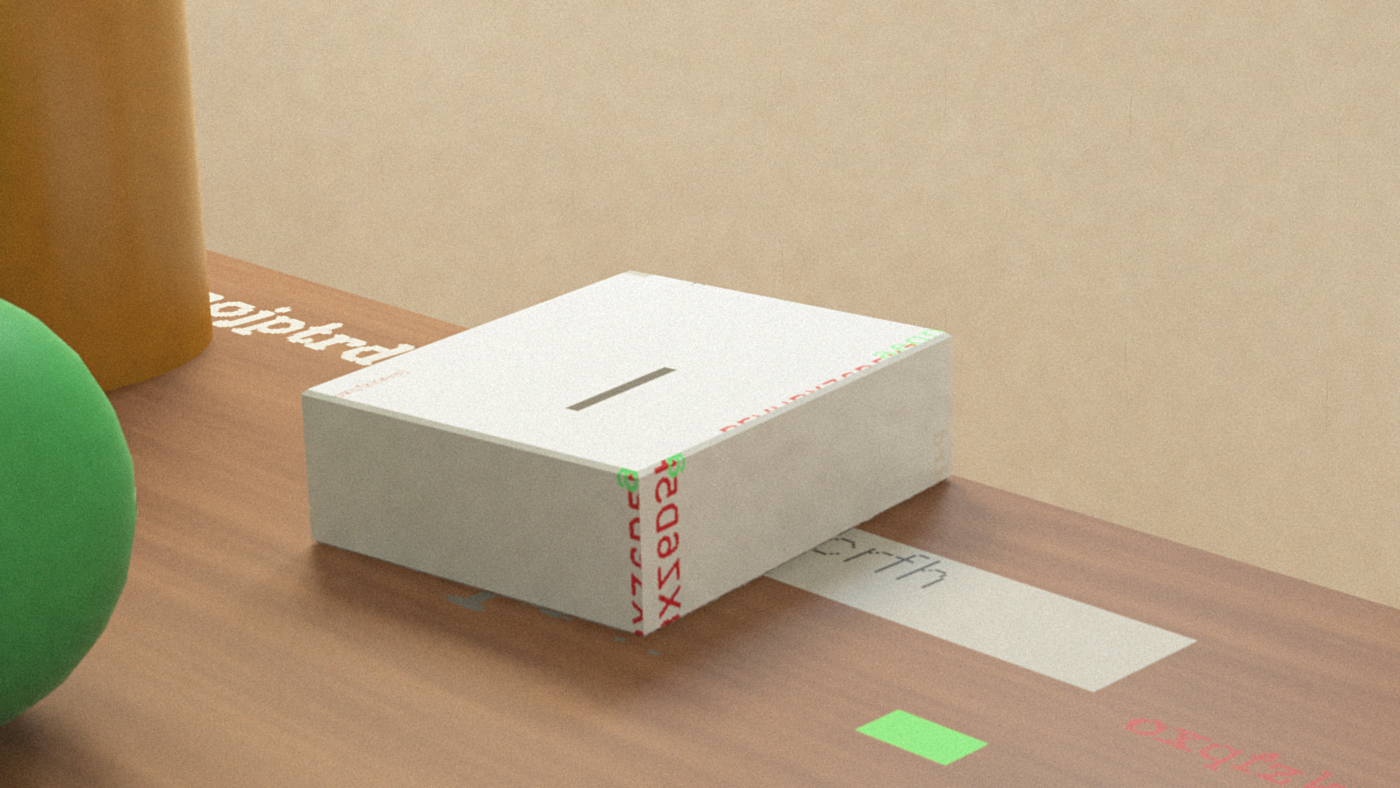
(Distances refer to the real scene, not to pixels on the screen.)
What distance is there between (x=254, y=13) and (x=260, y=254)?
0.093m

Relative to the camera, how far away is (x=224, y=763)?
15.74 inches

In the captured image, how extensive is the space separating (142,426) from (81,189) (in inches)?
1.86

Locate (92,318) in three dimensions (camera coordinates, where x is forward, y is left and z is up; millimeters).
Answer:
(553, 117, 15)

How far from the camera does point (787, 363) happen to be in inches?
18.79

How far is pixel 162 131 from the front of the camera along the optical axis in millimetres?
558

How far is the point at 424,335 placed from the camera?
1.930 ft

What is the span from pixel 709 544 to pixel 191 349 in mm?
169

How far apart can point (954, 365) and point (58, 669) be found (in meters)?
0.480

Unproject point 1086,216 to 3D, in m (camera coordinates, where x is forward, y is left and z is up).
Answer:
(0.795, -0.107, 0.049)

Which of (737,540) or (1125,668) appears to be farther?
(737,540)

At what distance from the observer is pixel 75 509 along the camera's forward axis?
1.265ft

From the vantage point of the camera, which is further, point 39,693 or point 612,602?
point 612,602

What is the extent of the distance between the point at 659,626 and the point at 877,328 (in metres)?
0.081

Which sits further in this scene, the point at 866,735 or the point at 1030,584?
the point at 1030,584

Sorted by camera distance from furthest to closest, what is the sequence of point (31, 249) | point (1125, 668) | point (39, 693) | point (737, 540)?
1. point (31, 249)
2. point (737, 540)
3. point (1125, 668)
4. point (39, 693)

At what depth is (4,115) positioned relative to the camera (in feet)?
1.758

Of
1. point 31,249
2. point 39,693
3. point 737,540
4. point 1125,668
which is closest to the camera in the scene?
point 39,693

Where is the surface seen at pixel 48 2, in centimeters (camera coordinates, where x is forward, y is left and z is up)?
(53.3, 12.1, 7.2)

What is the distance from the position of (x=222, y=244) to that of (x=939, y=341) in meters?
0.657

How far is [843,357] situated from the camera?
0.479 m

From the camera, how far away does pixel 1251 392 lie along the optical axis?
0.768 metres

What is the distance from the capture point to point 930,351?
487 millimetres
